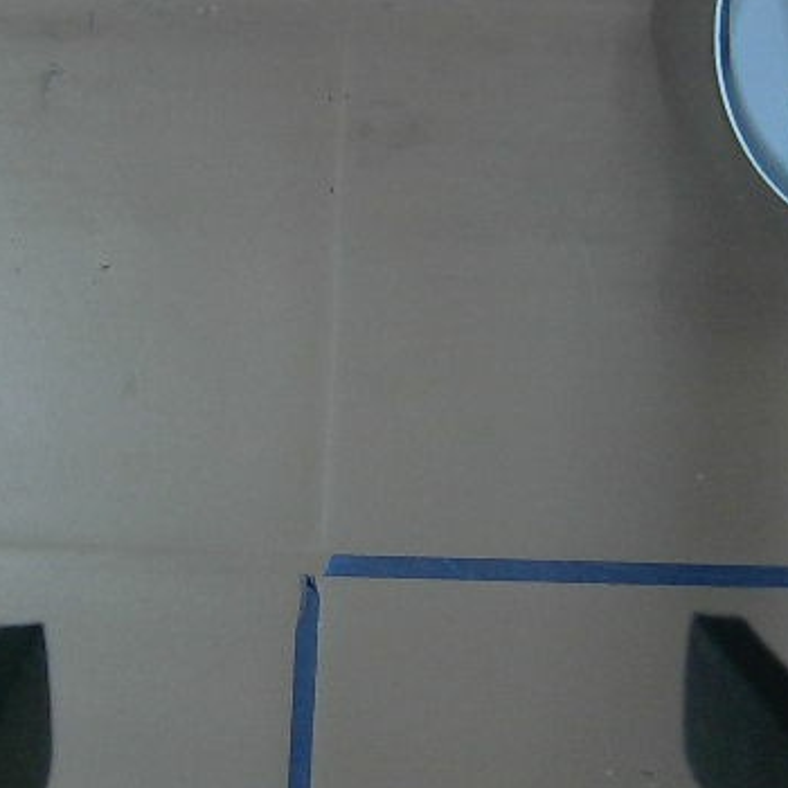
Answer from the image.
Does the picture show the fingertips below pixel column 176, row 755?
no
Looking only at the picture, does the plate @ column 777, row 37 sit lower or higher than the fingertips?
higher
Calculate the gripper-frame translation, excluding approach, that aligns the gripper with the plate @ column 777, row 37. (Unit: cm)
18.9 centimetres right, then 12.8 centimetres up
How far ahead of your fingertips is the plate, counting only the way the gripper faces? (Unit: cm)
27.7 centimetres
